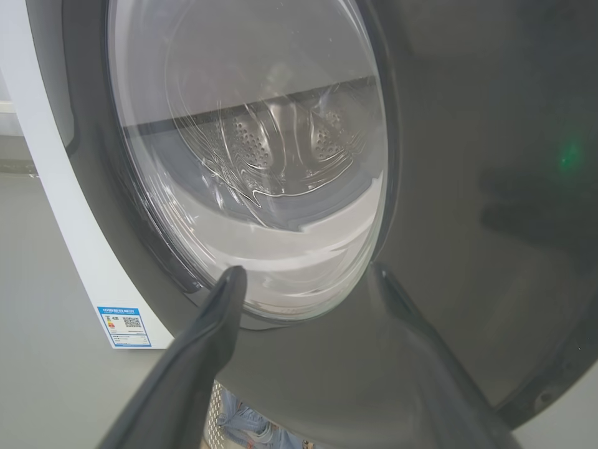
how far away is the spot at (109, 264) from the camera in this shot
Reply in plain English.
456 mm or so.
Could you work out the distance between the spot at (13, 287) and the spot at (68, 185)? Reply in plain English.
Approximately 503 mm.
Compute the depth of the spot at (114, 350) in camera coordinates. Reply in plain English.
It's 588 mm away.
